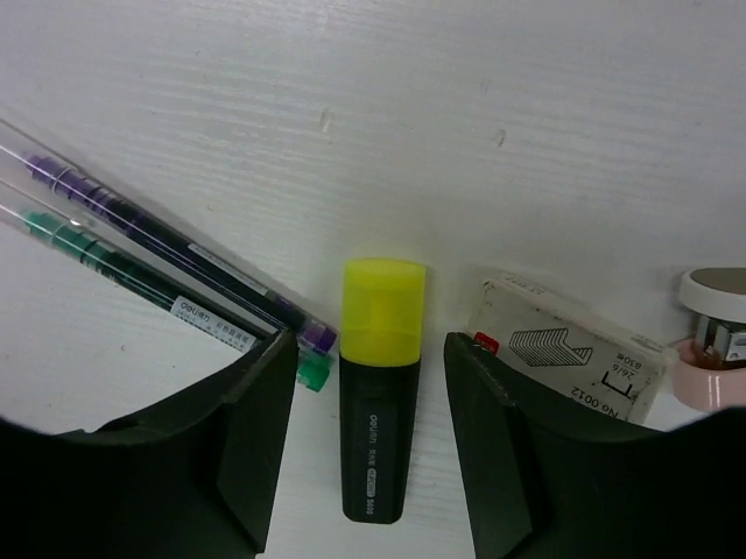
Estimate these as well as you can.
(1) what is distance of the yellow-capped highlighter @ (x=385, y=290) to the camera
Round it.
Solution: Maybe 0.14 metres.
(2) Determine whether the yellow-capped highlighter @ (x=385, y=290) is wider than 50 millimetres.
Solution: No.
